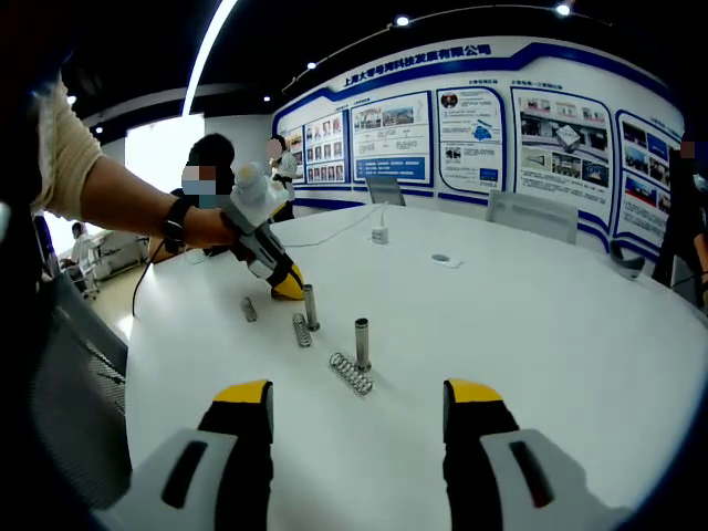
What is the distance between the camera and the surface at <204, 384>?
In this image, the depth of the surface at <204, 384> is roughly 18.3 centimetres.
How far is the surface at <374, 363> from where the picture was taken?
From where the picture was taken, the surface at <374, 363> is about 22.3 centimetres away.
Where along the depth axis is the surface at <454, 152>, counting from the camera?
The camera depth at the surface at <454, 152> is 184.3 centimetres.
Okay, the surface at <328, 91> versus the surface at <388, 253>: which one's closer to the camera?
The nearer to the camera, of the surface at <328, 91> and the surface at <388, 253>, is the surface at <388, 253>.
